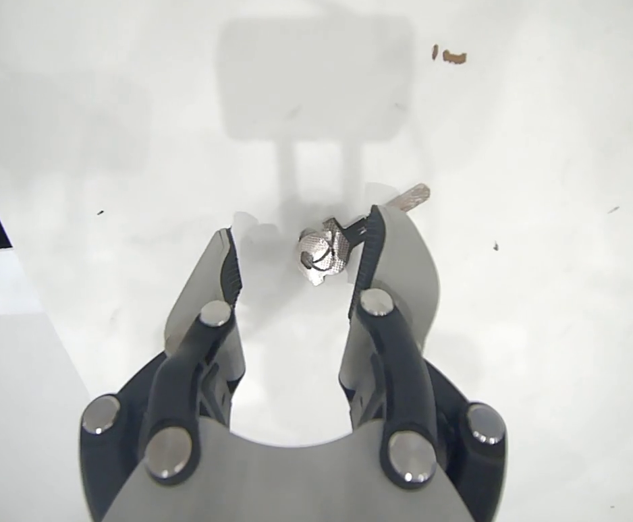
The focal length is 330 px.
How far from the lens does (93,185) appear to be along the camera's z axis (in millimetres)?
133

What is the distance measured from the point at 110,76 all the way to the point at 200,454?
0.132 meters

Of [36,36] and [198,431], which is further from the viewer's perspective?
[36,36]

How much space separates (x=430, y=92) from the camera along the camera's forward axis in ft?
0.364

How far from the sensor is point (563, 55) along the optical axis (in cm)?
10.3

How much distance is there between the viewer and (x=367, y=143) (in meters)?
0.121

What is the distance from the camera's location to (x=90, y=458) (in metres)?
0.064

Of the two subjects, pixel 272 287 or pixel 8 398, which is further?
pixel 8 398

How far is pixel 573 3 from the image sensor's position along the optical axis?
95 millimetres

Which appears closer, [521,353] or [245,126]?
[245,126]

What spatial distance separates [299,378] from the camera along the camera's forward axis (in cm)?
18.0

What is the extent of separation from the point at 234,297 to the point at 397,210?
0.059m

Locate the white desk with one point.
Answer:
(554, 157)

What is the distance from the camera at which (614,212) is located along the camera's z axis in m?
0.128

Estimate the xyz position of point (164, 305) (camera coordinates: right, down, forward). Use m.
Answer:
(-0.079, 0.023, 0.162)

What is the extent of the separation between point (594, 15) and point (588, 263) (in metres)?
0.096

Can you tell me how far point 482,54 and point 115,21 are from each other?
13.2cm

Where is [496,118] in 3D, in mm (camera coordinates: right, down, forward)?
(65, -51, 114)
